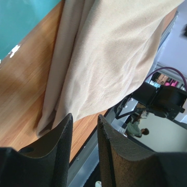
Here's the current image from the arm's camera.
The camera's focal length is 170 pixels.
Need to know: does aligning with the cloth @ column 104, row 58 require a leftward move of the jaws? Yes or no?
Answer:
No
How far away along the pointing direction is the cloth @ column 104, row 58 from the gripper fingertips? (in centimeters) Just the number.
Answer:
6.0
